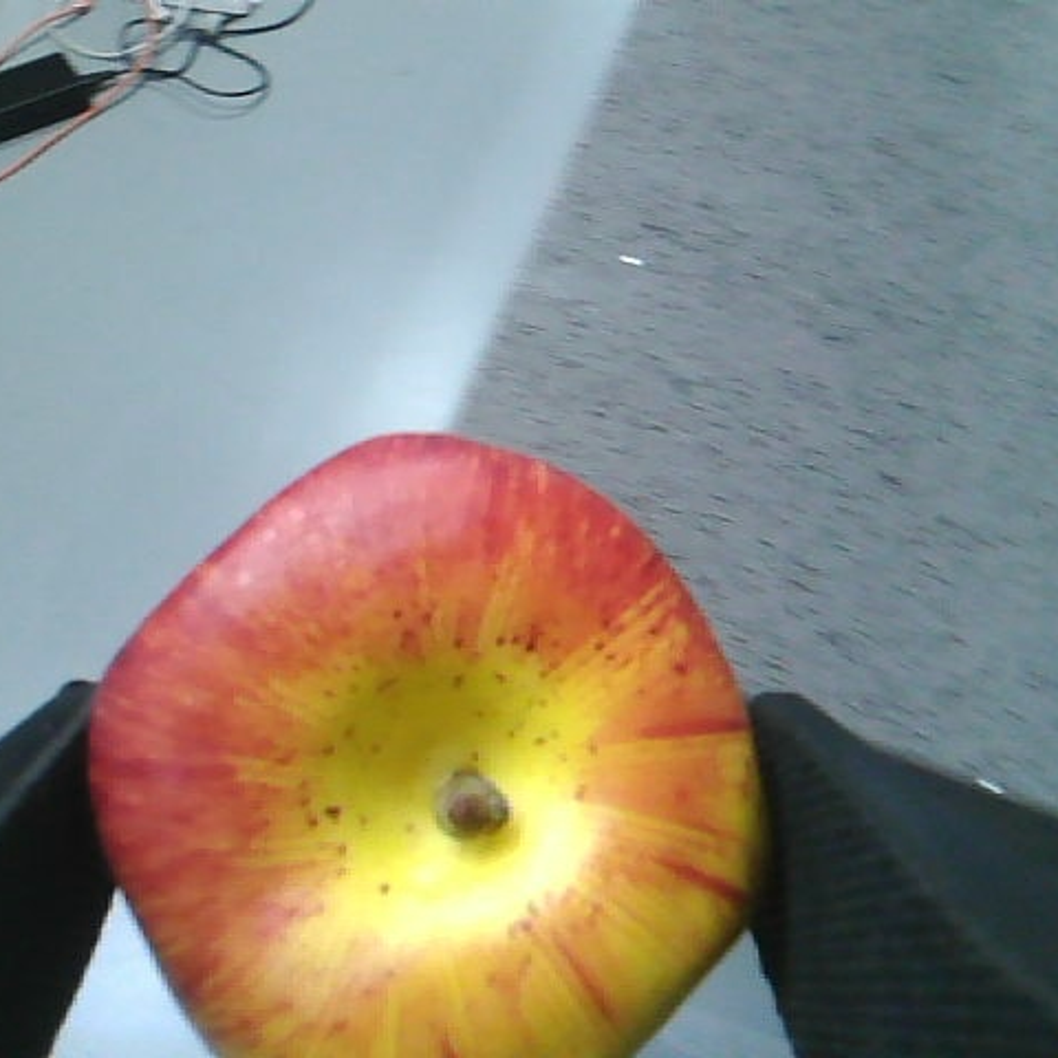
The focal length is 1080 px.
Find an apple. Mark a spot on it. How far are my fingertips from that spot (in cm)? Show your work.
Where the fingertips would meet: at (440, 765), depth ~ 12.0 cm
Apple: at (426, 787), depth ~ 10.2 cm
Ahead = object depth - fingertip depth = 10.2 - 12.0 = -1.8 cm
Right of the fingertips ~ -0.1 cm
Down from the fingertips ~ -0.3 cm
Distance = sqrt(ahead**2 + right**2 + down**2) = sqrt((-1.8)**2 + (-0.1)**2 + (-0.3)**2) = 1.8 cm
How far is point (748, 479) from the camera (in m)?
0.336
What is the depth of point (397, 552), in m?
0.105
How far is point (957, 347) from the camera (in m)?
0.367
